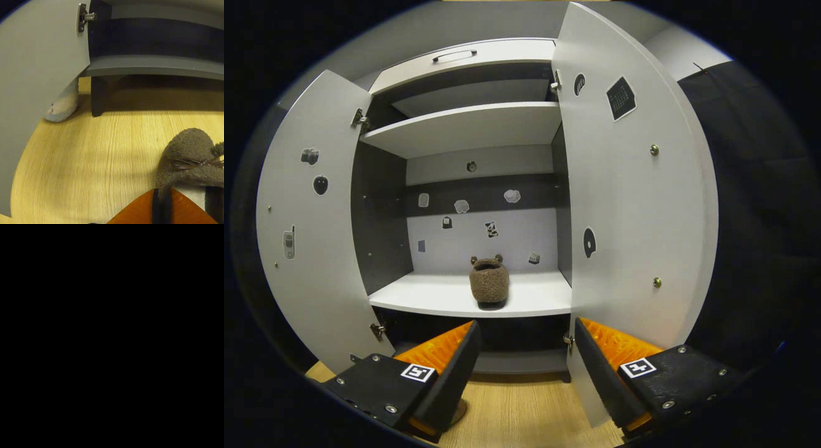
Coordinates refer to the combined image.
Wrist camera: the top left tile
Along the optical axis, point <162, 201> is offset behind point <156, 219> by 0.03 m.
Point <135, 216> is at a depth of 0.07 m.
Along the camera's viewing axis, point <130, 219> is 0.06 m out.
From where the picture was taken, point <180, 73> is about 0.21 m away.
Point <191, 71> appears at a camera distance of 0.21 m.
